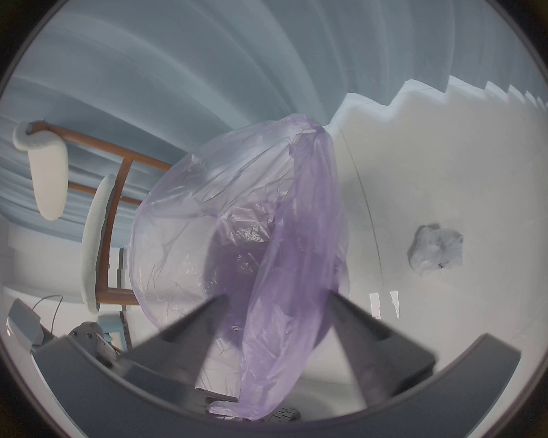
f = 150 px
Estimate how far the spot at pixel column 385, row 251 lies from the spot at pixel column 212, row 127 in the physical scene. (in inches) Roughly is fine. Number only.
23
Estimate how far the spot at pixel column 350, row 266 lies from the spot at pixel column 394, row 298 in the physical scene. (in inches) Roughly is fine. Number only.
5
Estimate how far the spot at pixel column 400, row 299 lies from the spot at pixel column 199, row 144 in the physical scene. (in inches) Roughly is fine. Number only.
27
How far back from the lens is the spot at pixel column 385, row 251, in inches? Roughly is fine. Number only.
11
Which sits in front relative to the camera, the spot at pixel column 350, row 266 or the spot at pixel column 148, row 181?
spot at pixel column 350, row 266
